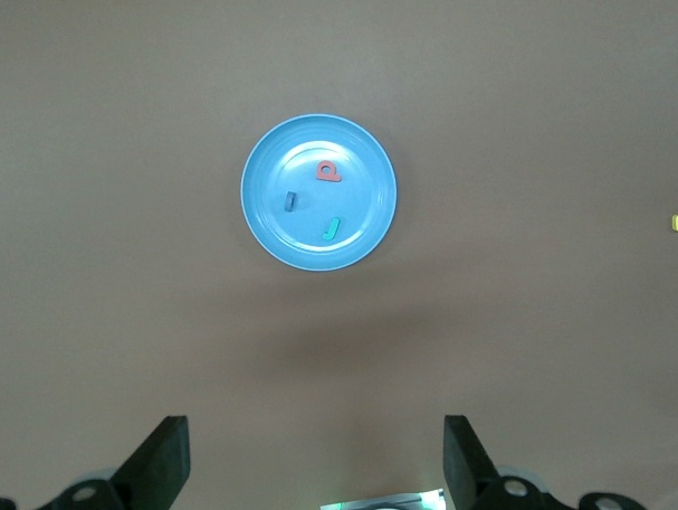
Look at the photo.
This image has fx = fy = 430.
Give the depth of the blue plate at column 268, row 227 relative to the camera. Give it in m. 0.571 meters.
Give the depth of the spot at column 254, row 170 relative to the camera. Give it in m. 0.551 meters.
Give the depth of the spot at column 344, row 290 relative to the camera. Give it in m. 0.600 meters.
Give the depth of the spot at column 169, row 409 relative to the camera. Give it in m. 0.634 meters.
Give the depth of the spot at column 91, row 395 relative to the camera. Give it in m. 0.629 meters.
